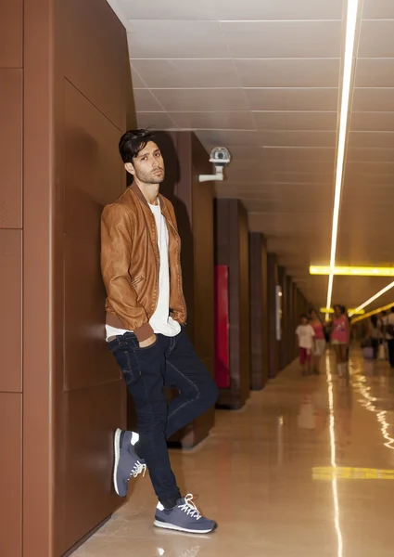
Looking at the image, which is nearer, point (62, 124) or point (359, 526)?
point (62, 124)

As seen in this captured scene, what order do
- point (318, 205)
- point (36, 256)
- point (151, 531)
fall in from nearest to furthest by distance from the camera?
point (36, 256)
point (151, 531)
point (318, 205)

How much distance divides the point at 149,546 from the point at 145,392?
689mm

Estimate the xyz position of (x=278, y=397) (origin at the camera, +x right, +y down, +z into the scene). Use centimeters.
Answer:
(122, 178, 1191)

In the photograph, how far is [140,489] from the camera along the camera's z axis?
493 cm

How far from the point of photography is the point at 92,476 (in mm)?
3750

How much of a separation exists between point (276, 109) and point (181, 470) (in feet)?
9.67

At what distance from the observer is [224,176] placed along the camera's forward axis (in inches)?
360

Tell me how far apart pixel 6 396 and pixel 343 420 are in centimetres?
607

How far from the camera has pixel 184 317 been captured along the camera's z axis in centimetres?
404

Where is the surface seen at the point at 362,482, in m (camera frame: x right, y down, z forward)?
(1.07, 1.32, 5.17)

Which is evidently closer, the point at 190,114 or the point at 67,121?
the point at 67,121

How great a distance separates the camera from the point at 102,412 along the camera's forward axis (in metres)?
3.95

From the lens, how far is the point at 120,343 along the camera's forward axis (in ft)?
12.3

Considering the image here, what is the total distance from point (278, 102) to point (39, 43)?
3312 mm

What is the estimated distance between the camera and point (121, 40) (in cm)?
461

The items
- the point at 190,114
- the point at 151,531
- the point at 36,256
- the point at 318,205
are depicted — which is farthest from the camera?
the point at 318,205

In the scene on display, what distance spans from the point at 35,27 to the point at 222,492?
290 centimetres

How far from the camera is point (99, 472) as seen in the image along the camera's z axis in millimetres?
3895

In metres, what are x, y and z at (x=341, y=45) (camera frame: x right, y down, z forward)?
(0.90, -1.44, 4.95)

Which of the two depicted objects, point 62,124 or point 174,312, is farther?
point 174,312

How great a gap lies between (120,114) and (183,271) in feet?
9.06

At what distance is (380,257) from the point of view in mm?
18078
